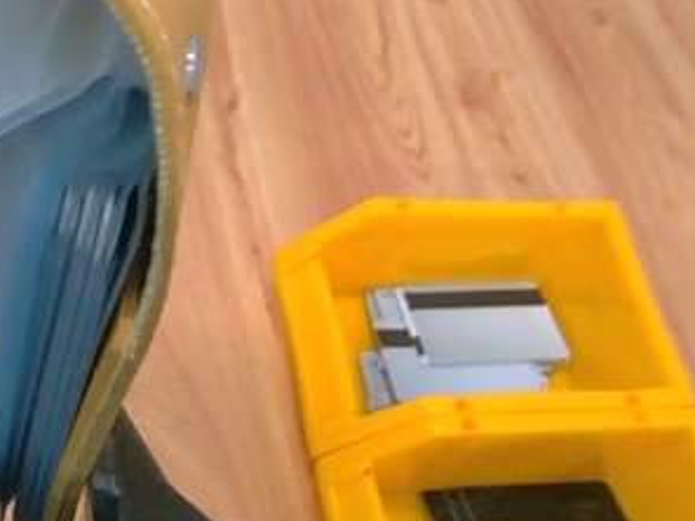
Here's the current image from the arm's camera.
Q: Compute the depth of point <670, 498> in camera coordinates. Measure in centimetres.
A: 53.9 centimetres.
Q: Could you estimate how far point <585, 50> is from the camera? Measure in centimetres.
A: 78.4 centimetres.
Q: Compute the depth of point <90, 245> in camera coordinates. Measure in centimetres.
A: 10.1 centimetres.
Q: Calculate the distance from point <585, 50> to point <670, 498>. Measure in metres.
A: 0.360 metres.
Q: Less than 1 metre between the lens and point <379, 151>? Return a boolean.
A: True
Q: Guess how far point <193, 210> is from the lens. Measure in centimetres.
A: 59.9 centimetres.
